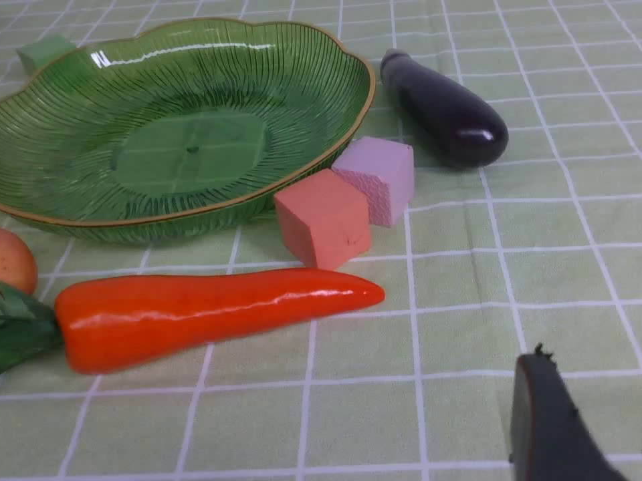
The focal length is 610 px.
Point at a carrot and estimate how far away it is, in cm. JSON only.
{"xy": [132, 318], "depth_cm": 26.1}
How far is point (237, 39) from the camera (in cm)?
46.4
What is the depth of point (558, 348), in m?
0.270
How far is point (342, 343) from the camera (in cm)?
28.0
